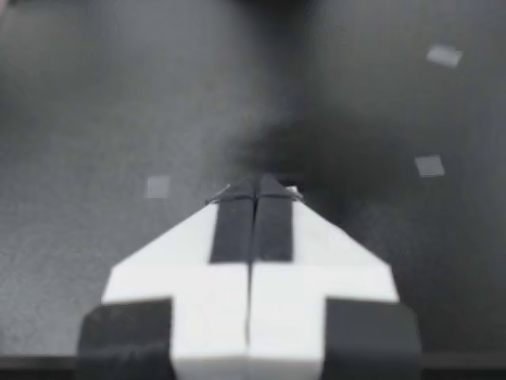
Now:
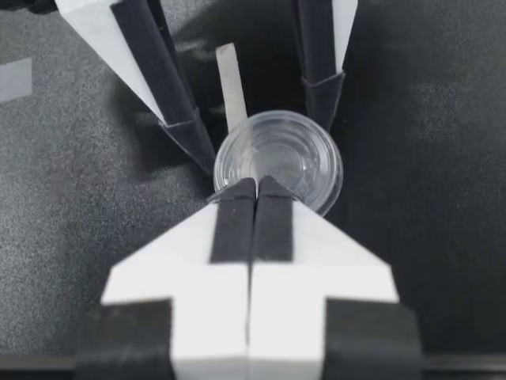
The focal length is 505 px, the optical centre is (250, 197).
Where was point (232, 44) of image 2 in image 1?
[295, 187]
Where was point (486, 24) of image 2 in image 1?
[445, 198]
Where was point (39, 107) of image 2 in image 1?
[172, 205]
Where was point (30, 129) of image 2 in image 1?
[164, 216]
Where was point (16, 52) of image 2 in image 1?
[161, 172]
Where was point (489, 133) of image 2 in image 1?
[442, 257]
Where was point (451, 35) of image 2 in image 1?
[424, 201]
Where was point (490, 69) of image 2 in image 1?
[445, 222]
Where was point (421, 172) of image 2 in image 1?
[401, 273]
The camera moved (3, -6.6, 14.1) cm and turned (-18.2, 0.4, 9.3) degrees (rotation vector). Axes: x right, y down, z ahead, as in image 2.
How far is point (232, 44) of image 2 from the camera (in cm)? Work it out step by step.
Match in image 1: (295, 187)
Lens distortion: small
Without the rotation = (295, 187) rotated by (18.2, -0.4, -9.3) degrees = (278, 13)
Parallax in x = 278 - 232 = 46 px
Pixels from centre = 278 - 250 = 28 px
Depth = (focal length · move right - pixels from centre · move ahead) / parallax = (505 · 3 - 28 · 14.1) / 46 = (1515 - 394.8) / 46 = 1120.2 / 46 = 24.4 cm
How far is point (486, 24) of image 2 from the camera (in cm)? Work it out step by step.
Match in image 1: (445, 198)
Lens distortion: small
Without the rotation = (445, 198) rotated by (18.2, -0.4, -9.3) degrees = (437, -1)
Parallax in x = 437 - 486 = -49 px
Pixels from centre = 437 - 250 = 187 px
Depth = (focal length · move right - pixels from centre · move ahead) / parallax = (505 · 3 - 187 · 14.1) / (-49) = (1515 - 2636.7) / (-49) = -1121.7 / (-49) = 22.9 cm
